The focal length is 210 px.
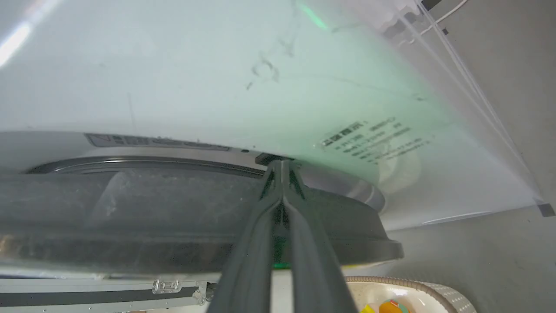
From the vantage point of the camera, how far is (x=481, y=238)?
38.4 centimetres

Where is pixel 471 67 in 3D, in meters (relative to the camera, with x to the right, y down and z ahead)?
(0.433, -0.191, 0.456)

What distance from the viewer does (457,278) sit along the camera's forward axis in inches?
15.60

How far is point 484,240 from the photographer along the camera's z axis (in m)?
0.38

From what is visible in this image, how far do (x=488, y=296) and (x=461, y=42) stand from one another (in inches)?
21.12

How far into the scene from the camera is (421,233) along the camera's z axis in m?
0.46

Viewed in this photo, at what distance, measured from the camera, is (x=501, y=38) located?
422 millimetres

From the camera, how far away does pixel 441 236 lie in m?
0.43

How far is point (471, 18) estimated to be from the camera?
0.47m

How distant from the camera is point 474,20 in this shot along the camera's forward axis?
47.2 centimetres

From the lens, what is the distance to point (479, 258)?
0.38 metres

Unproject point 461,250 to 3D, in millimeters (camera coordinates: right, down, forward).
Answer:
(362, 189, 402)

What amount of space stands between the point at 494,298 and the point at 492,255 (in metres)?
0.07

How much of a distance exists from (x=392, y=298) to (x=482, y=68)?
21.23 inches

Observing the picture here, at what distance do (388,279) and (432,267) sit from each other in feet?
0.48

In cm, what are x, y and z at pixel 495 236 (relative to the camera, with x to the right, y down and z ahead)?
(39.7, 15.0, 36.8)
